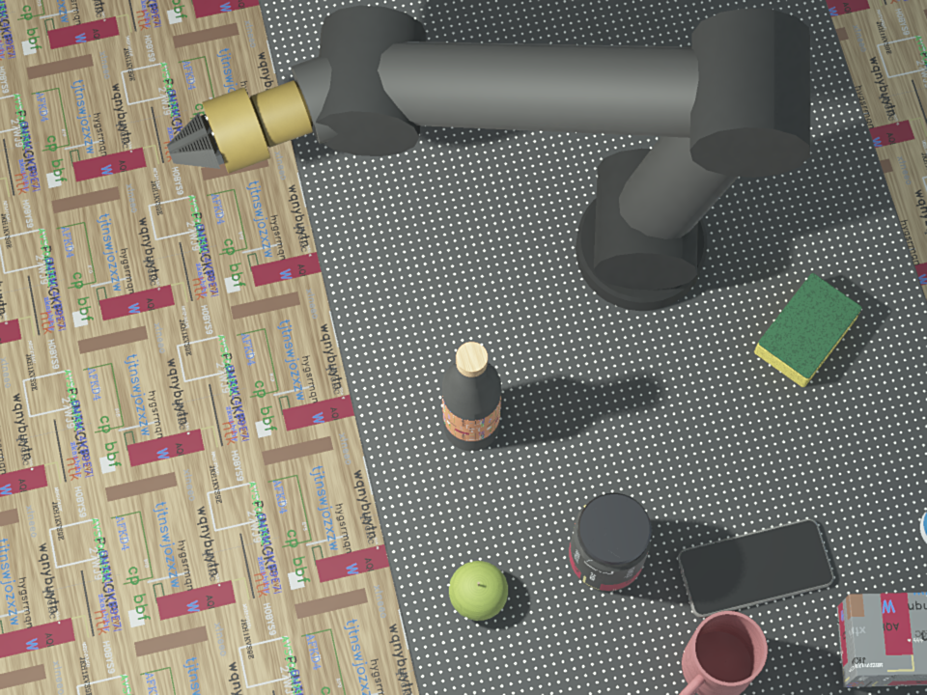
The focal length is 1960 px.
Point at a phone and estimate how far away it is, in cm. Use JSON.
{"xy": [755, 568], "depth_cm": 205.1}
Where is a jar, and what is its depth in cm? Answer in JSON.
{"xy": [610, 542], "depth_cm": 194.2}
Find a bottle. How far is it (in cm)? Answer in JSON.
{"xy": [471, 400], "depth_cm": 195.1}
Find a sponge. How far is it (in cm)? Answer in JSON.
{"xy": [807, 329], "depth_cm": 210.6}
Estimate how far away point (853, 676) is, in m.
1.97
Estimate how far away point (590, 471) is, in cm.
209.3
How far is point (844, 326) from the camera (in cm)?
210.6
